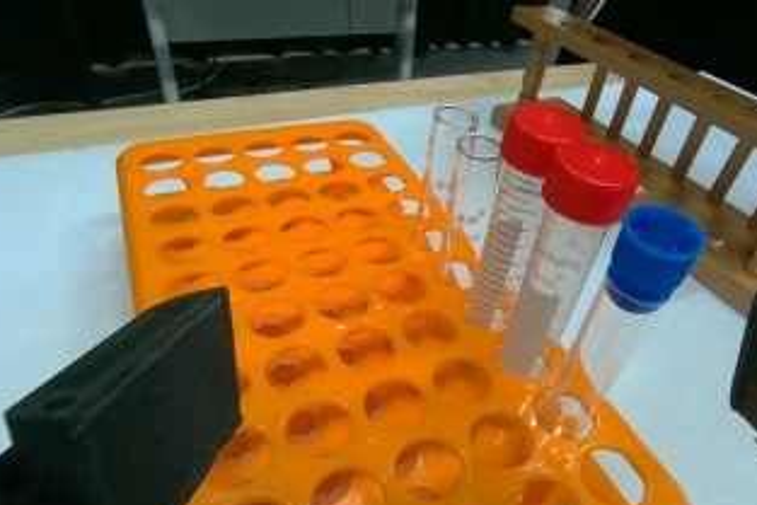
Q1. distance camera the orange rack located at (390, 474)
In centimetres, please. Format: JSON
A1. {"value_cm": 13.5}

Q2. distance camera the red cap located at (593, 177)
In centimetres, please. Format: JSON
A2. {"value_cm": 11.6}

Q3. distance camera the wooden rack located at (753, 259)
In centimetres, please. Format: JSON
A3. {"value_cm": 27.7}

Q4. For a 4.4 cm opening, is the red cap located at (593, 177) narrow enough? Format: JSON
A4. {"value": true}

Q5. The orange rack located at (390, 474) and the wooden rack located at (753, 259): distance, in centimetres? Format: JSON
A5. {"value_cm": 23.8}

